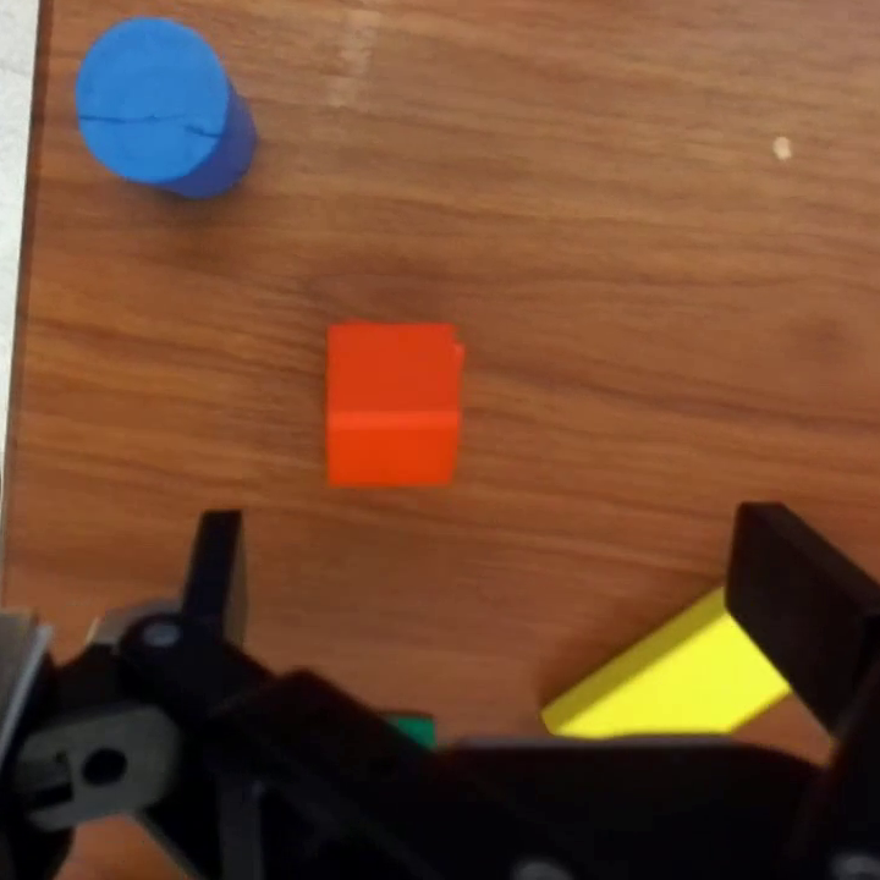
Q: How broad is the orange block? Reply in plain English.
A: The orange block is approximately 3.2cm in width.
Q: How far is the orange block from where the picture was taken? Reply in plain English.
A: The distance from the camera to the orange block comes out to 21.9cm.
